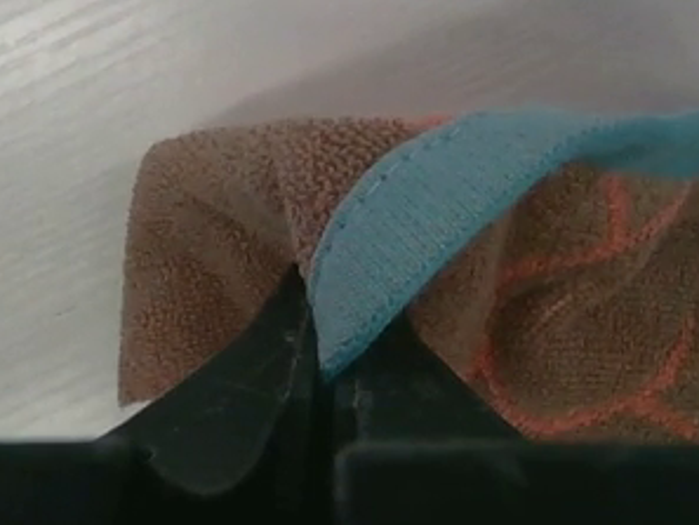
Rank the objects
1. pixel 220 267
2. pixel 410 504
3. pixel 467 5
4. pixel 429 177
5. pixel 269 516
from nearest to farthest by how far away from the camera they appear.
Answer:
pixel 410 504
pixel 269 516
pixel 429 177
pixel 220 267
pixel 467 5

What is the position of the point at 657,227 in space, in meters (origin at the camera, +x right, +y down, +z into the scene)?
(0.058, -0.007, 0.171)

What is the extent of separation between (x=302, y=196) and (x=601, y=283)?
6.3 centimetres

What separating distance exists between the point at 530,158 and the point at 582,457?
3.66 inches

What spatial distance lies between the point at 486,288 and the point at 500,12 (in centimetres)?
7.3

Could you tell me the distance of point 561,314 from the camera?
6.67 inches

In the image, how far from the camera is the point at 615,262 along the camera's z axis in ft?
0.553

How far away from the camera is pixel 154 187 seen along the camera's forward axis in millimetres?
179

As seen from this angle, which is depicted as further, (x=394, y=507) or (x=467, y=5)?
(x=467, y=5)

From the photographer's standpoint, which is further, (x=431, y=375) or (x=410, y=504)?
(x=431, y=375)

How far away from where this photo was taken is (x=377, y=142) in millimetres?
139

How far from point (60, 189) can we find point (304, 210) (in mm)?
84

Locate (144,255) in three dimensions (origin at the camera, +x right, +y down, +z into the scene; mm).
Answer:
(-39, -2, 180)

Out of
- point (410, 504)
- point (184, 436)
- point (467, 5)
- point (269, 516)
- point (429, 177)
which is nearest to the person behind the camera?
point (410, 504)

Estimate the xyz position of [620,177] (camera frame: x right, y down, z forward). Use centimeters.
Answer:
(4.9, -1.5, 16.3)

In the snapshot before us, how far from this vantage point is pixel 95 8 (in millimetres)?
191

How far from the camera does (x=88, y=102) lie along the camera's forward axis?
7.71 inches

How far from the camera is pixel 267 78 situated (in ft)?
0.651

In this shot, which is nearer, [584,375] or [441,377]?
[441,377]

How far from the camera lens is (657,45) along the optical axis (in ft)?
0.677

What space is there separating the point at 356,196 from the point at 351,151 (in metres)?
0.013

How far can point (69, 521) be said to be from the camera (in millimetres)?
34
